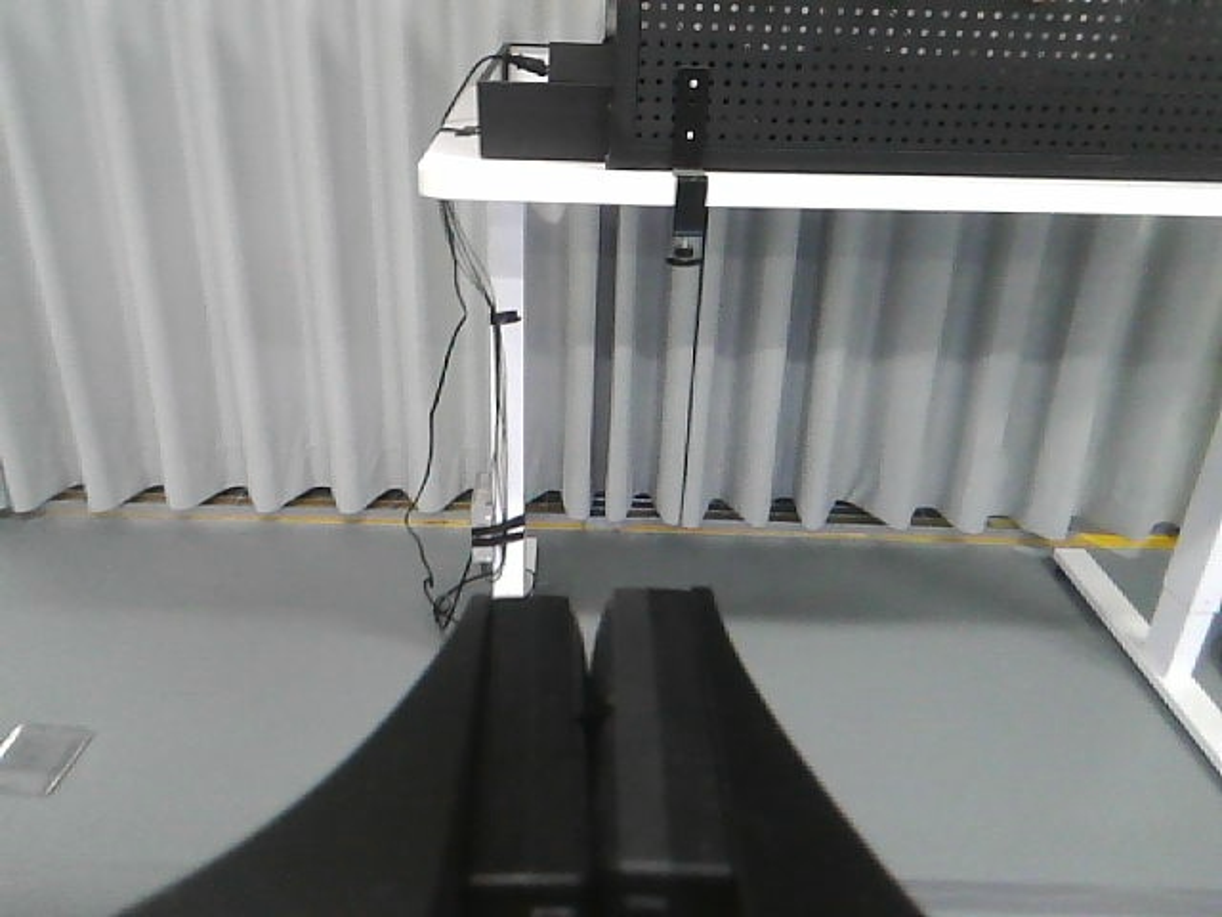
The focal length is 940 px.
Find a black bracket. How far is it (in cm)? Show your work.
Location: (690, 224)
Endpoints: (686, 264), (693, 69)
Size in the image = √((693 − 686)² + (264 − 69)²) = 195 px
True size ≈ 17.6 cm
Distance = focal length × true size ÷ size in the image = 940 × 17.6 ÷ 195 = 84.8 cm
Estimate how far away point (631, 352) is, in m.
1.692
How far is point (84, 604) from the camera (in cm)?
159.7
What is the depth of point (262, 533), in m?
1.808
